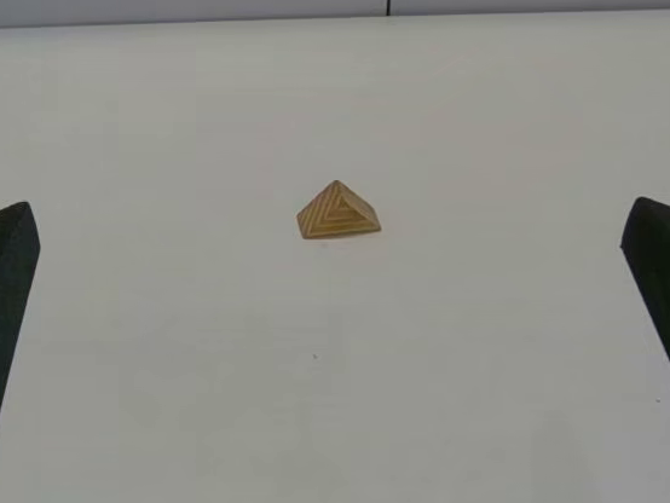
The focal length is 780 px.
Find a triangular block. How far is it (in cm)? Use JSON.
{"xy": [335, 215], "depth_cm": 46.0}
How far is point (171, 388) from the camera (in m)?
0.38
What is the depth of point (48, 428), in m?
0.36
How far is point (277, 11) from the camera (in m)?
0.72
